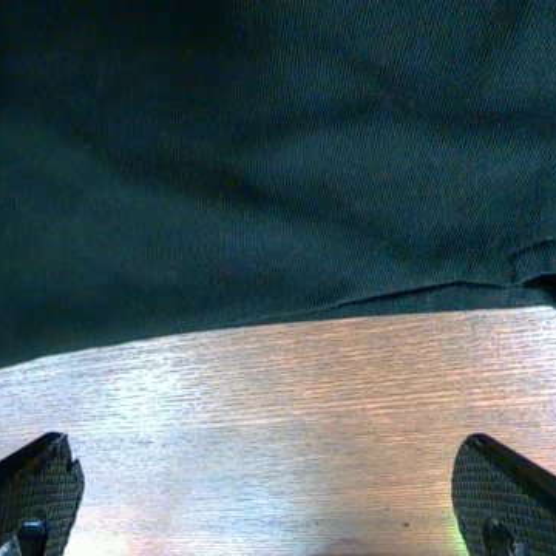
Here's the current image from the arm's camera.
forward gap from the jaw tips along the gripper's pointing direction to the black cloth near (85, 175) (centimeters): 9.7
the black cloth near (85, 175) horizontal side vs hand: left
